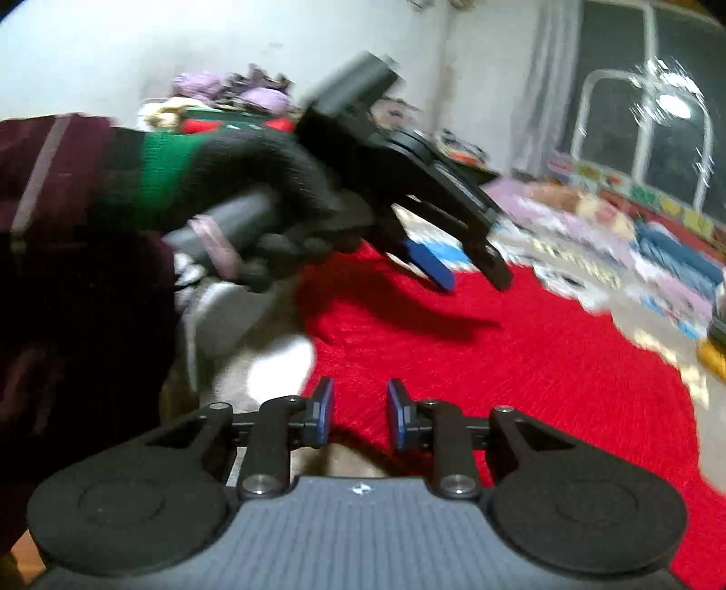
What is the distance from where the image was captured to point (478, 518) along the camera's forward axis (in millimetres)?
48

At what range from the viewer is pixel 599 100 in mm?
1266

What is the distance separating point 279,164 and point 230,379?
0.421 feet

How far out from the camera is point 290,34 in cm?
138.1

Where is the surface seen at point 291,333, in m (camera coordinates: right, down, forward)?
(-0.047, 0.019, 0.229)

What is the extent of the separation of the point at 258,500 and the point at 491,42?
2631 millimetres

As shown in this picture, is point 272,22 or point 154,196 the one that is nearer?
point 154,196

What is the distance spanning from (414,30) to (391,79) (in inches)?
92.95

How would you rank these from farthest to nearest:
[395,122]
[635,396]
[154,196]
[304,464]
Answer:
[395,122], [635,396], [154,196], [304,464]

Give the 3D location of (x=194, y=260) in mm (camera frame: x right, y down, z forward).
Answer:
(-93, -25, 173)

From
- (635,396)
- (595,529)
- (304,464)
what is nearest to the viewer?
(595,529)

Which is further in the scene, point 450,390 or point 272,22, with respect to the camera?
point 272,22

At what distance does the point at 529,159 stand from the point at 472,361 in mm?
1872

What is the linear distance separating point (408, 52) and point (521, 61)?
0.77 meters

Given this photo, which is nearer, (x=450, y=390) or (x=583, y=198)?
(x=450, y=390)

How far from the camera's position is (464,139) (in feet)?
6.76

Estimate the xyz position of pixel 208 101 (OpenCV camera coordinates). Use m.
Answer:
(-0.581, -0.783, 1.027)

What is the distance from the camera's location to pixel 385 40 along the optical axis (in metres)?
1.68

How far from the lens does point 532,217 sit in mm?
1310

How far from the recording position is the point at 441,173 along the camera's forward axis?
0.581 feet

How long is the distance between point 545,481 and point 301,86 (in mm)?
2003

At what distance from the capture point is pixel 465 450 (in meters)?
0.07

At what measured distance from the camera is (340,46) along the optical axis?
61.56 inches
